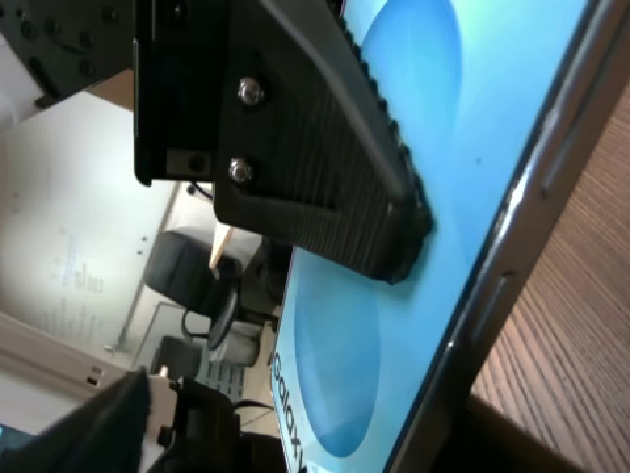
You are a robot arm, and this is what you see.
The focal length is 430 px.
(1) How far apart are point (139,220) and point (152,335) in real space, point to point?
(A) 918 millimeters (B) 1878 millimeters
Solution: A
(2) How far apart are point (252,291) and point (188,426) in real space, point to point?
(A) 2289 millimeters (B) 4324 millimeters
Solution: A
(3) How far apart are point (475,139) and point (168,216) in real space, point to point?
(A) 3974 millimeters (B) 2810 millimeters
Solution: B
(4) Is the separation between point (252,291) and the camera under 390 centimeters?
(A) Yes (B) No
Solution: A
